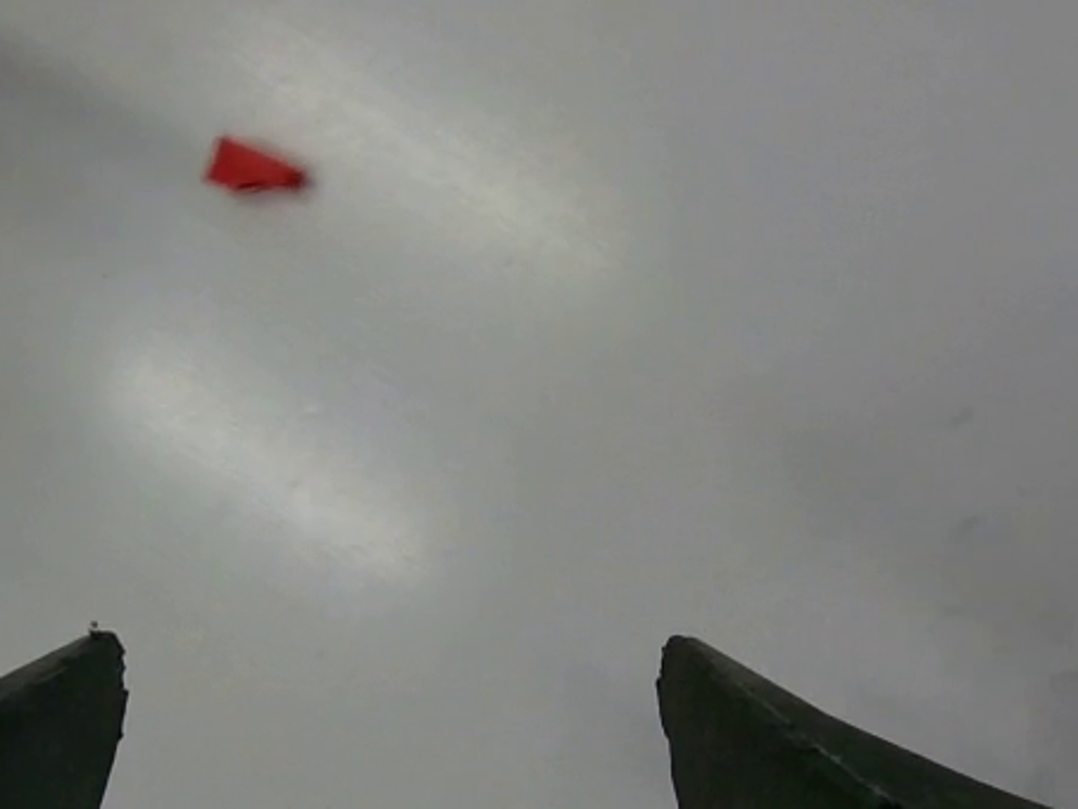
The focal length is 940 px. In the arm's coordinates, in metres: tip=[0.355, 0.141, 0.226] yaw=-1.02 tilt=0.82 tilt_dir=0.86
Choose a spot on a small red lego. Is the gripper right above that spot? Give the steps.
Small red lego: at (241, 165)
Spot straight below the gripper: (590, 532)
Gap right in the image: about -0.133 m
Gap up in the image: about 0.139 m
Image right, in the arm's axes = (cos(yaw), sin(yaw)) = (cos(-1.02), sin(-1.02)) = (0.523, -0.852)
Image up, in the arm's axes = (-sin(yaw), cos(yaw)) = (0.852, 0.523)
Move = gap right * image right + gap up * image up = -0.133 * (0.523, -0.852) + 0.139 * (0.852, 0.523) = (0.049, 0.186) m
Target = tip + move = (0.355, 0.141) + (0.049, 0.186) = (0.404, 0.327) m
Length of the move = sqrt(0.049^2 + 0.186^2) = 0.192 m
Lined up (within 0.02 m)? 0.192 >= 0.02, so no
